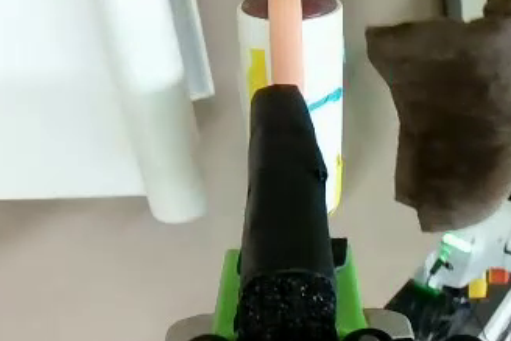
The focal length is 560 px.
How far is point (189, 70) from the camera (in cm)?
30.6
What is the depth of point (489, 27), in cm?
31.7
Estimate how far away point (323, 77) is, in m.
0.227
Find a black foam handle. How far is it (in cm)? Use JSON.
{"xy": [287, 228], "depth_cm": 12.1}
